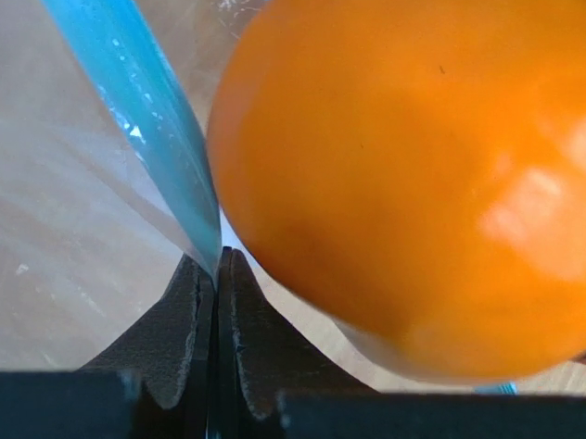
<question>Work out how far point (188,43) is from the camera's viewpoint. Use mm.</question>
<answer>Roughly 317 mm.</answer>
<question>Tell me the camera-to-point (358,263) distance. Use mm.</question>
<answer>Roughly 101 mm.</answer>
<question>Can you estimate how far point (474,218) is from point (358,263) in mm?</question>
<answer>Roughly 20 mm.</answer>
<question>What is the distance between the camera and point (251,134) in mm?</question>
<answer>Roughly 108 mm.</answer>
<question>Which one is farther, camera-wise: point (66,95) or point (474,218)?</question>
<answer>Point (66,95).</answer>
